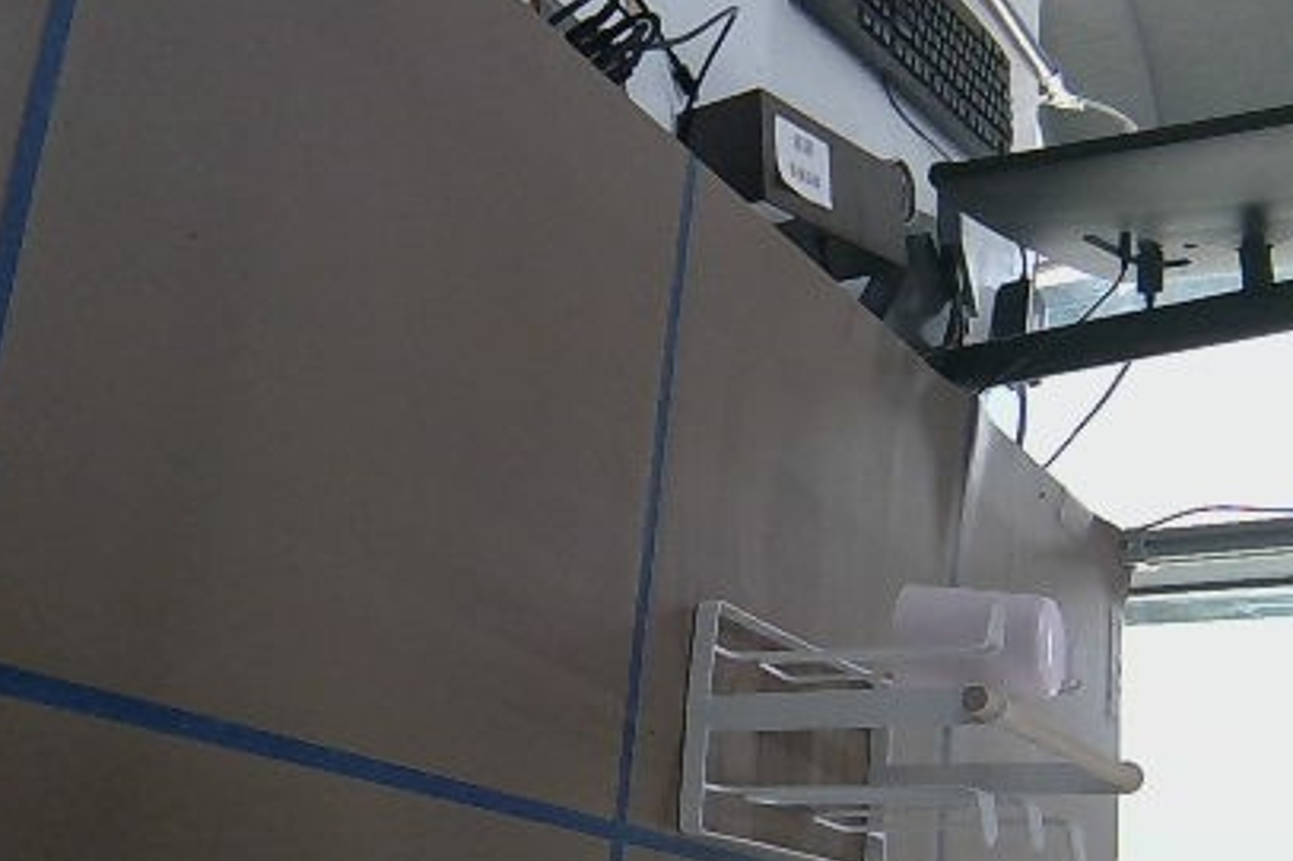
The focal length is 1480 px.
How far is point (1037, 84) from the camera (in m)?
1.672
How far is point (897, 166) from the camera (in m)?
1.206
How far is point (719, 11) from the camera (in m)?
1.115
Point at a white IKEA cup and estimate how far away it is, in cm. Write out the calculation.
Pixel: (932, 617)
Endpoints: (895, 634), (1066, 649)
Apparent size = √((1066 - 895)² + (649 - 634)²) = 172 px
Actual size ≈ 9.4 cm
Depth = focal length · actual size / apparent size = 1480 · 9.4 / 172 = 80.9 cm
